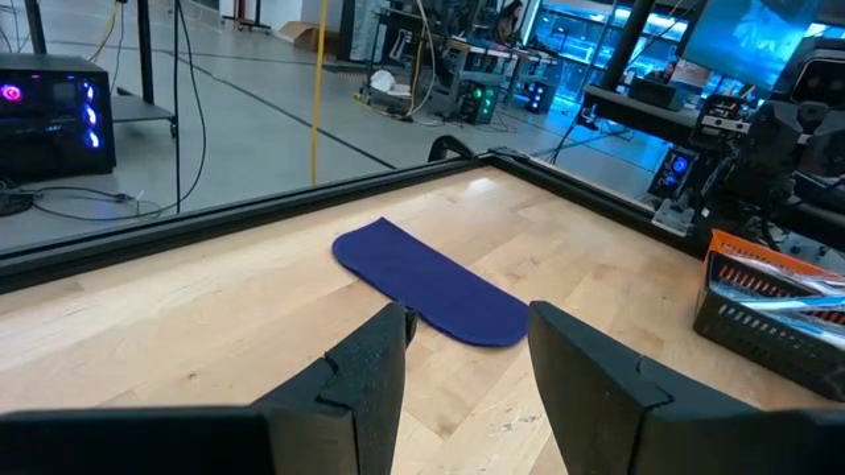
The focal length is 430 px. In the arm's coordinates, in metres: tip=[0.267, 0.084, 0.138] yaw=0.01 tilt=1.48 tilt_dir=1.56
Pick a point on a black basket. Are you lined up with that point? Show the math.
Black basket: at (779, 347)
Spot straight below the gripper: below the image
Error right in the image ≈ 0.349 m
Error up in the image ≈ 0.218 m
Image right, in the arm's axes = (cos(yaw), sin(yaw)) = (cos(0.01), sin(0.01)) = (1.000, 0.010)
Image up, in the arm's axes = (-sin(yaw), cos(yaw)) = (-0.010, 1.000)
Move = error right · image right + error up · image up = 0.349 · (1.000, 0.010) + 0.218 · (-0.010, 1.000) = (0.347, 0.221) m
New position = tip + move = (0.267, 0.084) + (0.347, 0.221) = (0.614, 0.305) m
Length of the move = √(0.347² + 0.221²) = 0.411 m
Lined up (within 0.02 m)? 0.411 ≥ 0.02, so no
